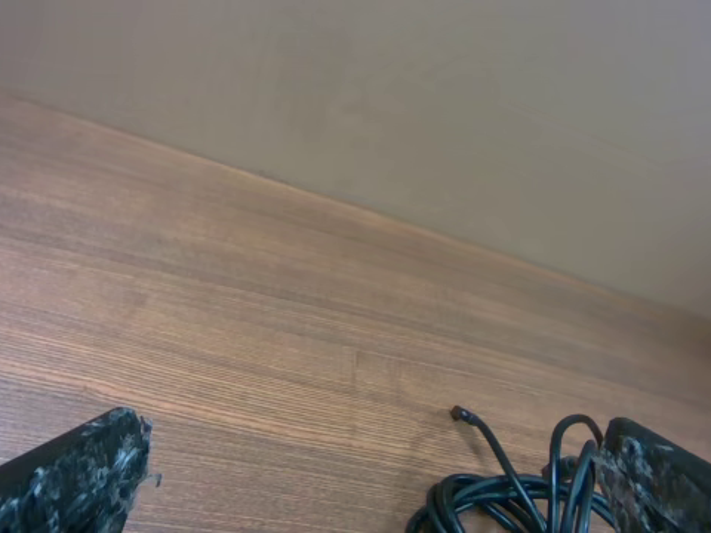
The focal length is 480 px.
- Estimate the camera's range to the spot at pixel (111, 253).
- ~385 mm
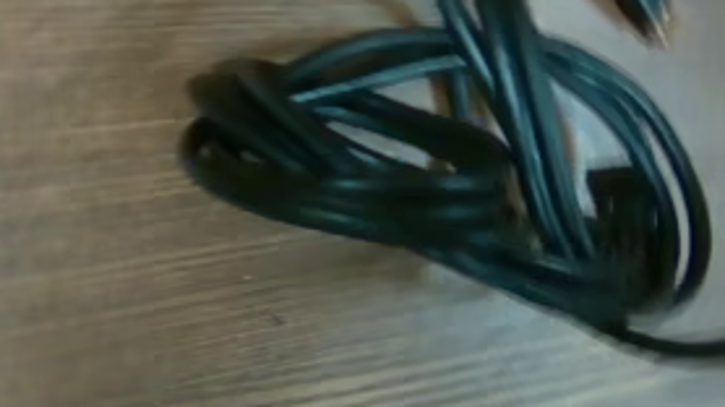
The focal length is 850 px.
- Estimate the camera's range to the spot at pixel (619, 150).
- ~299 mm
